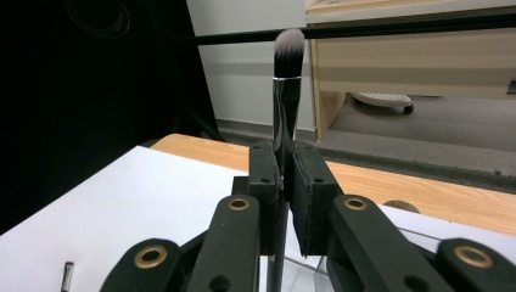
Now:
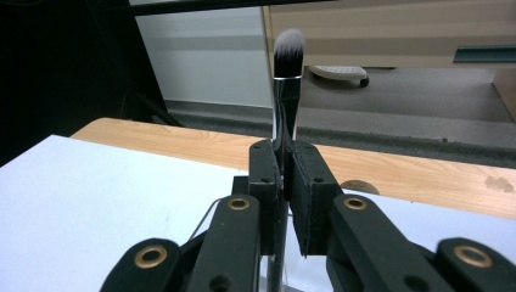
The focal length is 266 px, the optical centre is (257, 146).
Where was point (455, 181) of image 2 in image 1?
[495, 209]
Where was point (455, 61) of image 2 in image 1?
[509, 92]
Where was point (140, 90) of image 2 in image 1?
[193, 109]
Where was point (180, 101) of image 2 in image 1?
[229, 121]
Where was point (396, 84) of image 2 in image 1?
[443, 113]
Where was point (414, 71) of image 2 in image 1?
[463, 100]
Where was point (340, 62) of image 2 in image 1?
[384, 90]
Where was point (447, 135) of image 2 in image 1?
[500, 168]
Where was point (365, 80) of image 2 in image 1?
[409, 108]
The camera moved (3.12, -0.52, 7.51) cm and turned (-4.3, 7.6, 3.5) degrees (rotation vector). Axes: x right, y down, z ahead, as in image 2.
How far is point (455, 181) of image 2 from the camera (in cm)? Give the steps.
Same point in image 1: (495, 209)
Lens distortion: small
Without the rotation = (495, 209) rotated by (4.3, -7.6, -3.5) degrees = (438, 171)
Parallax in x = 438 - 455 = -17 px
Pixels from centre = 438 - 257 = 181 px
Depth = (focal length · move right - pixels from centre · move ahead) / parallax = (266 · 3.12 - 181 · 7.51) / (-17) = (829.92 - 1359.31) / (-17) = -529.39 / (-17) = 31.1 cm
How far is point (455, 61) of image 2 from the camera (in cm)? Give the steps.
Same point in image 1: (509, 92)
Lens distortion: small
Without the rotation = (509, 92) rotated by (4.3, -7.6, -3.5) degrees = (449, 65)
Parallax in x = 449 - 455 = -6 px, too small to triangulate
Estimated depth ≈ 106.7 cm
